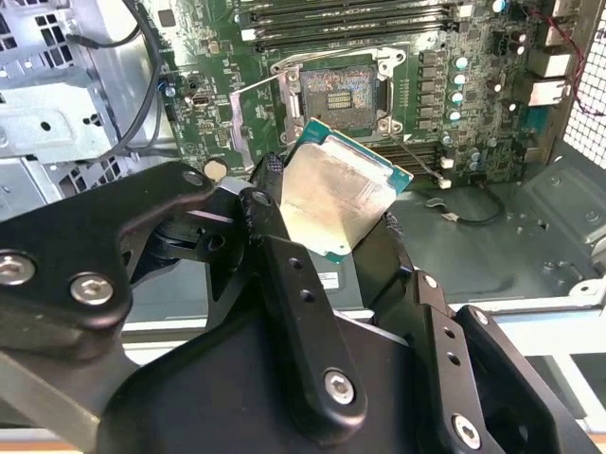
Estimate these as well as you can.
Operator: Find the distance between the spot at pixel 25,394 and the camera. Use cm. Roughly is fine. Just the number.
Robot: 5
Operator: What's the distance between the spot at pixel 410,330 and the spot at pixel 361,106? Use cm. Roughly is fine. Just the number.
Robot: 24
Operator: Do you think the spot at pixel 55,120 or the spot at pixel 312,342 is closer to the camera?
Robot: spot at pixel 312,342
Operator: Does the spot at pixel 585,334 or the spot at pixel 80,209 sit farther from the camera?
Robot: spot at pixel 585,334
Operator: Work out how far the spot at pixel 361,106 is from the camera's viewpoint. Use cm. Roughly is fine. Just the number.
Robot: 30
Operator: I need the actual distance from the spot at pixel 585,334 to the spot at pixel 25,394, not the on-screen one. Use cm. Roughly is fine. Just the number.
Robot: 29
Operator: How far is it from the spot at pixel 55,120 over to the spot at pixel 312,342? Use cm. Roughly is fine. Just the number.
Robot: 24
